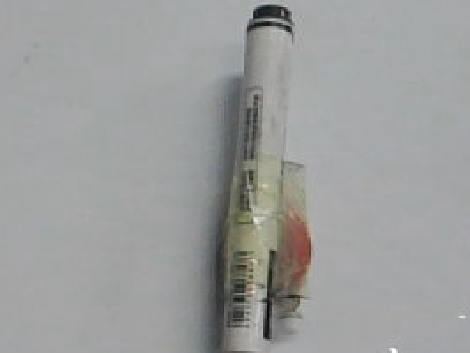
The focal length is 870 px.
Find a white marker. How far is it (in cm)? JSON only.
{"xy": [251, 233], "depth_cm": 27.0}
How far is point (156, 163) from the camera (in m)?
0.298
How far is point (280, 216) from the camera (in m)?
0.274
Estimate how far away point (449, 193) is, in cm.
29.9
